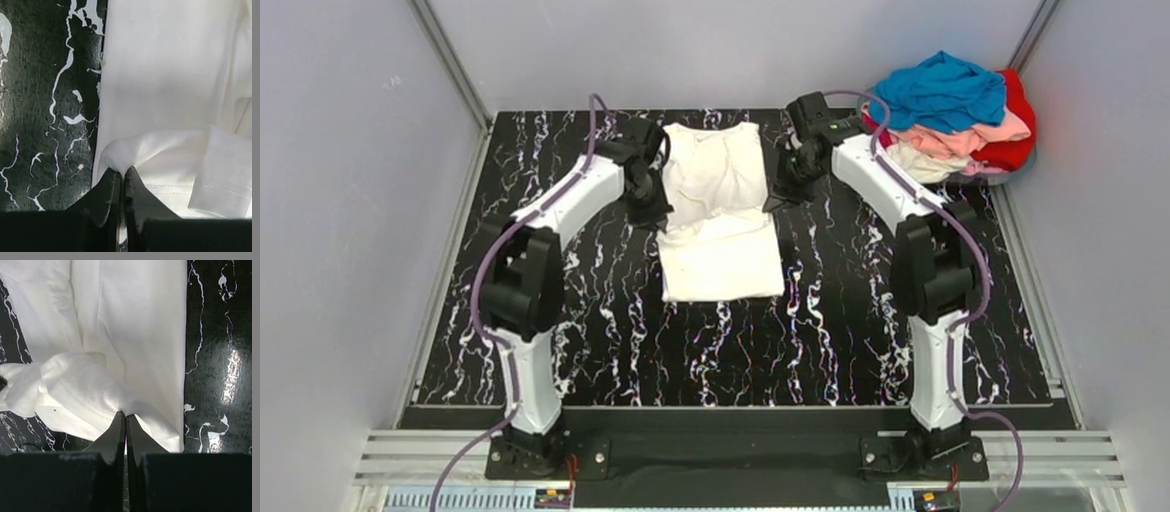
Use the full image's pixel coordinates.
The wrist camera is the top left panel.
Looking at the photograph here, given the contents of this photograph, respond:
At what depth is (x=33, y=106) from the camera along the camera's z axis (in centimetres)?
19.5

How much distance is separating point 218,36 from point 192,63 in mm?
26

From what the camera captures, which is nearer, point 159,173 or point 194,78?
point 159,173

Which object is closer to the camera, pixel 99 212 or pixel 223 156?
pixel 99 212

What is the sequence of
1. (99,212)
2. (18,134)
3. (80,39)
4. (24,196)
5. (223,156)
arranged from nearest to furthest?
(99,212) → (223,156) → (80,39) → (18,134) → (24,196)

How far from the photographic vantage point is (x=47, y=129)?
20.6cm

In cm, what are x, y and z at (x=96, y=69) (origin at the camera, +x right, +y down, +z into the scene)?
(-2.2, -4.2, 19.1)

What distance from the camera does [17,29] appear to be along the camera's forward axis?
0.168 metres

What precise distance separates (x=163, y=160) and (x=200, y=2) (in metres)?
0.109

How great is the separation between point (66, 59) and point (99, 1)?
4.5 cm

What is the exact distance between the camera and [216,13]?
17.9 centimetres

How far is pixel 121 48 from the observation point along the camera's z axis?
0.184m

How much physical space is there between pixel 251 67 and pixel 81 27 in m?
0.134

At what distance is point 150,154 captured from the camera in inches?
5.81

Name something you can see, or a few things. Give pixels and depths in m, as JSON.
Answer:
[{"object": "hemmed sleeve", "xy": [224, 173], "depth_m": 0.149}]

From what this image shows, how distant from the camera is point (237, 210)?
14.7 cm

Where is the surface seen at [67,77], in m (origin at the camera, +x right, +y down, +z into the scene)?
(-0.043, -0.035, 0.189)

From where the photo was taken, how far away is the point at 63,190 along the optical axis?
0.238m
